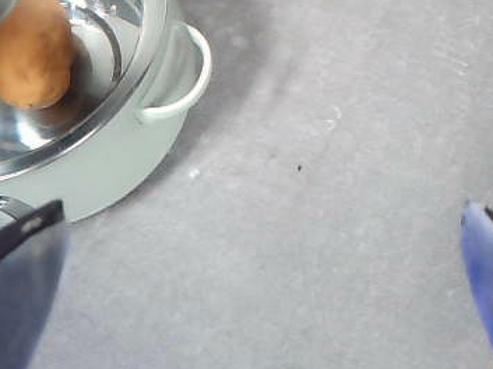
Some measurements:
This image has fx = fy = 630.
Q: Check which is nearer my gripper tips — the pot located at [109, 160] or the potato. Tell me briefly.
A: The answer is the pot.
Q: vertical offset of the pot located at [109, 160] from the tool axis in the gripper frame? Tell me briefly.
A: It's 4.8 inches down in the gripper's frame.
